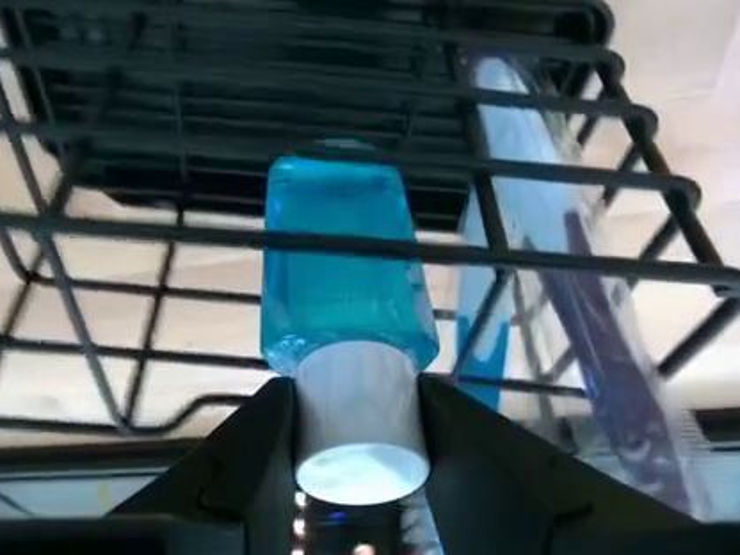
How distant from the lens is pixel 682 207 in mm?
111

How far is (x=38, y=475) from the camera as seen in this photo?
0.359 meters

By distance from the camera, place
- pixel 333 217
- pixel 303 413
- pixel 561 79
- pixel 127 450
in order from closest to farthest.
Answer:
pixel 303 413, pixel 333 217, pixel 561 79, pixel 127 450

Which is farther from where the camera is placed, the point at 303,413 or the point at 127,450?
the point at 127,450

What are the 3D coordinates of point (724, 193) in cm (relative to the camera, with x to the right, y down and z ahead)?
(12.5, -3.0, 22.1)

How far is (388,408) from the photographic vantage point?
0.095 meters

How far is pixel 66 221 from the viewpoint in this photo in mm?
84

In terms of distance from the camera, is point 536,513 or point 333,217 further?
point 333,217

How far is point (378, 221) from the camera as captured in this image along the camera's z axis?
126mm

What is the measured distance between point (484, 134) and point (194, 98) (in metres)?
0.082

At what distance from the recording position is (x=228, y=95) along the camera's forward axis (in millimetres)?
160

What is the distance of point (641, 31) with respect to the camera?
173 millimetres

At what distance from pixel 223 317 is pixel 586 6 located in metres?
0.186

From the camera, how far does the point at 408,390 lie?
3.97 inches

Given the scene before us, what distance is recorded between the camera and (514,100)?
0.129 meters

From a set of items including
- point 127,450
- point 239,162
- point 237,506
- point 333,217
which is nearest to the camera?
point 237,506

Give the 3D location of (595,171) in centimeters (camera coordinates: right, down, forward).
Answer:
(4.1, -1.9, 11.1)

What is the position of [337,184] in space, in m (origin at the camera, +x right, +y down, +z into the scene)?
(-0.008, -0.021, 0.134)

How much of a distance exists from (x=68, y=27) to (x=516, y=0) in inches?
4.51

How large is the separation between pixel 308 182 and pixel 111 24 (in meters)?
0.069

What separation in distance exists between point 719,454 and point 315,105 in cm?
30.4

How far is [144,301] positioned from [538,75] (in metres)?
0.187

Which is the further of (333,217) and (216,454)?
(333,217)
